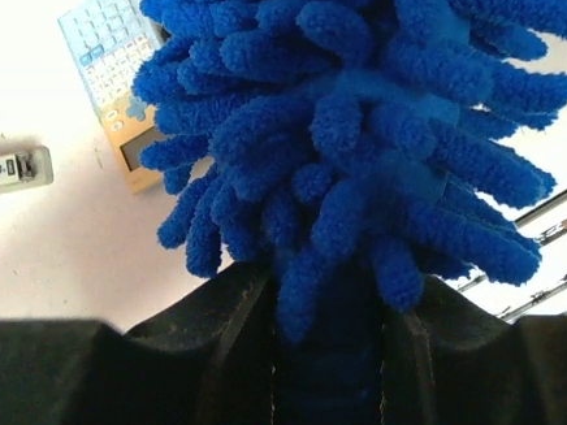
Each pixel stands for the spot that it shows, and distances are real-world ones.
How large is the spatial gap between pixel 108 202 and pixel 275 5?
0.381 metres

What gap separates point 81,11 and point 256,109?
38.4cm

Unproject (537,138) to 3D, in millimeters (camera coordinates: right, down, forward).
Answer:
(162, -47, 309)

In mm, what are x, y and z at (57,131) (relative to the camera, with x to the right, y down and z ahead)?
(-194, -70, 455)

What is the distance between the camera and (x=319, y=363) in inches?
4.17

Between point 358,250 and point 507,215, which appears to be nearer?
point 358,250

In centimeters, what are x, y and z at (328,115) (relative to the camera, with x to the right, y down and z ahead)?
(0.8, -1.7, 9.0)

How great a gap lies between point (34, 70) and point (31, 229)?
140 mm

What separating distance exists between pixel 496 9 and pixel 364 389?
0.261 ft

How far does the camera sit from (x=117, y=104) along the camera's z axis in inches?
16.15

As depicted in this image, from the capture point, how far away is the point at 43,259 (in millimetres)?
475

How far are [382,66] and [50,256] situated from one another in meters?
0.445

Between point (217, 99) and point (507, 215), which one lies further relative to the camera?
point (507, 215)

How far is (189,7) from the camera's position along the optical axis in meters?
0.103

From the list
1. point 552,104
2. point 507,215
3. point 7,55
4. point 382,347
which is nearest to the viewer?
point 552,104

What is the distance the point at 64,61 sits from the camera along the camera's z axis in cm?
44.5

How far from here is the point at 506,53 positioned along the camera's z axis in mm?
104

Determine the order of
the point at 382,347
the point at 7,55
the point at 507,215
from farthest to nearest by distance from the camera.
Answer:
the point at 7,55, the point at 507,215, the point at 382,347

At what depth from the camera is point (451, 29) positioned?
0.090 meters

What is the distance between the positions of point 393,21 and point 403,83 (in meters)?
0.012

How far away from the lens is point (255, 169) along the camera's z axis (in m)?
0.098

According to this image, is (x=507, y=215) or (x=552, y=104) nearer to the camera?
(x=552, y=104)

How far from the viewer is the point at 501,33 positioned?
100 millimetres
